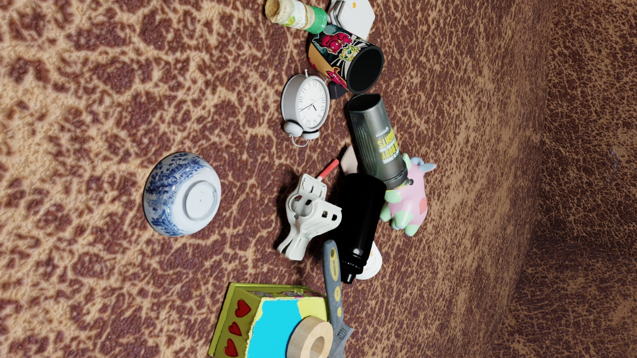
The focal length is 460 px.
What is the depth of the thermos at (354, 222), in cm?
87.2
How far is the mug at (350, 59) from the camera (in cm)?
76.9
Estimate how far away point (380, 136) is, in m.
0.890
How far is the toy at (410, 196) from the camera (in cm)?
110.1
